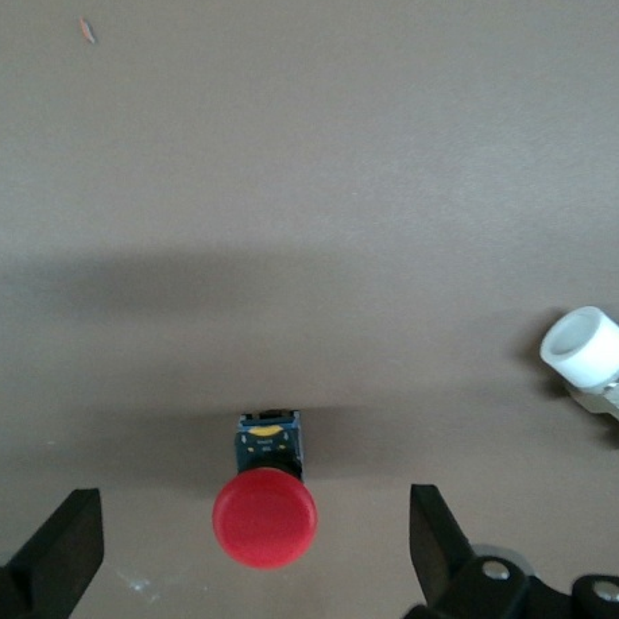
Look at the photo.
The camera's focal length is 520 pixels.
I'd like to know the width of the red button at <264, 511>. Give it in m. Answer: ~0.04 meters.
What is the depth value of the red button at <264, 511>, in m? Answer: ~0.19 meters.
